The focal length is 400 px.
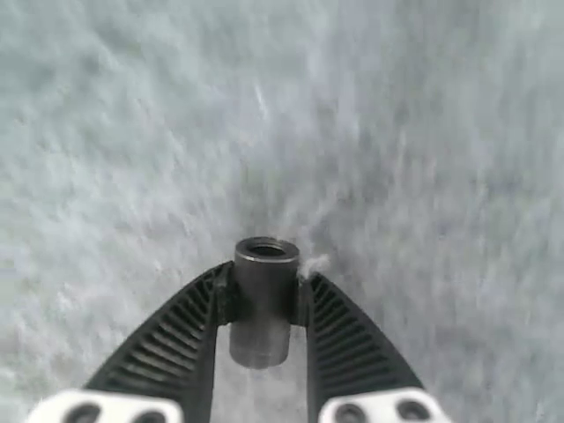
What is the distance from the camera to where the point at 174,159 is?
0.426 ft

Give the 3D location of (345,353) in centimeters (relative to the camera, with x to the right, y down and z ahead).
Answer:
(1.3, 3.2, 9.1)

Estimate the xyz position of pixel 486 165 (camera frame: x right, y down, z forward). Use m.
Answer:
(0.067, -0.016, 0.135)

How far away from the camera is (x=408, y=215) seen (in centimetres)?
13.7

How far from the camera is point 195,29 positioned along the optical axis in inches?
4.86

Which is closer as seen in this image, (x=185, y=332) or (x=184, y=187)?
(x=185, y=332)

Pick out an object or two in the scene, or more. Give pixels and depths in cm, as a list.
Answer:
- black sleeve [262,304]: 11.5 cm

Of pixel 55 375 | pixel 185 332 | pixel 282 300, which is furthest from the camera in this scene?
pixel 55 375

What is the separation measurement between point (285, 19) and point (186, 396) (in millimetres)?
108

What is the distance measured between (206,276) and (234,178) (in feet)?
0.112

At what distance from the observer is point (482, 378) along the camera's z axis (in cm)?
14.7

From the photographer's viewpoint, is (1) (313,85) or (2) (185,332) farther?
(1) (313,85)

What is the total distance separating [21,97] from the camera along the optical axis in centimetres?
12.5

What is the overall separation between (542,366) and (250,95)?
14.4cm

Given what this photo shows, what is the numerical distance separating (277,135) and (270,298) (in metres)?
0.053

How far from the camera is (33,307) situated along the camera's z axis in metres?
0.135

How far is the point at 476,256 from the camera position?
0.140m

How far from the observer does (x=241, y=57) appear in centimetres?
12.6
